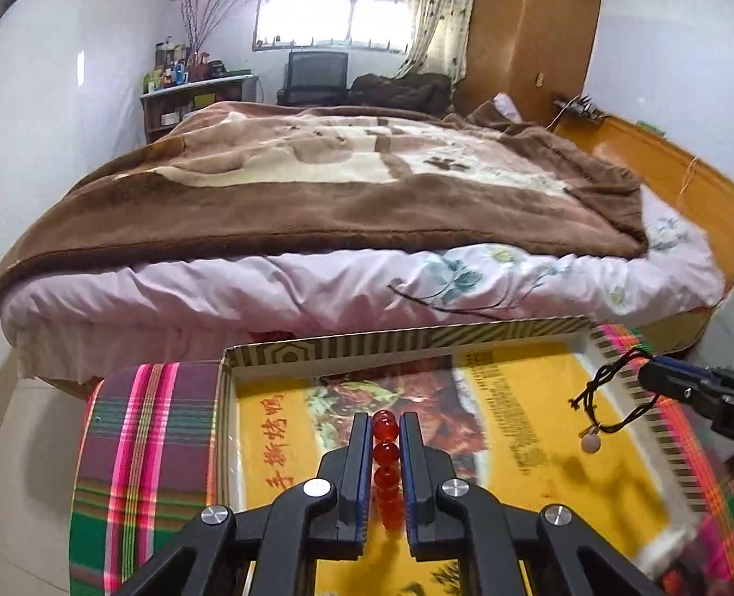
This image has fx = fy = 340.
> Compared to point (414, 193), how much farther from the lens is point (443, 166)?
22.5 cm
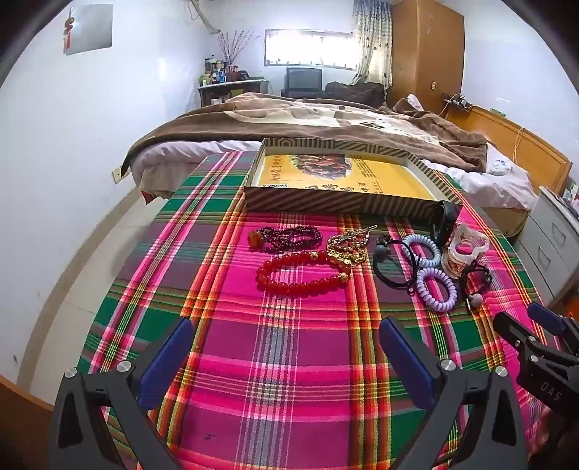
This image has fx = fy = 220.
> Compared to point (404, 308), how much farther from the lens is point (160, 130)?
44.5 cm
